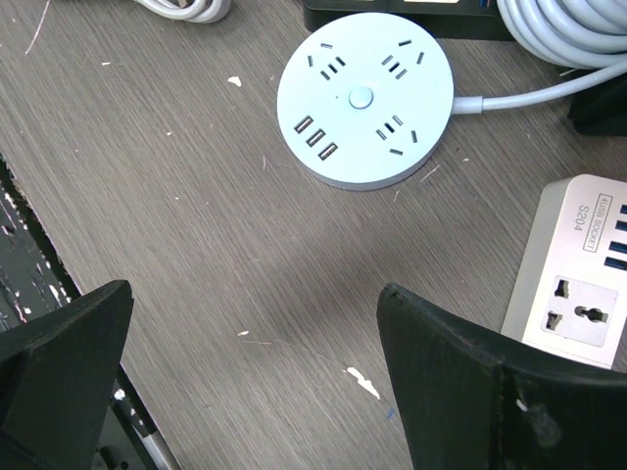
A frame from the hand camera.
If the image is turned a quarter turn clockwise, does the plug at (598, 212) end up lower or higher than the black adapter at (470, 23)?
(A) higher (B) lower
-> (B)
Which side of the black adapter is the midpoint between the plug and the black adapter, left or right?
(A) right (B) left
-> (A)
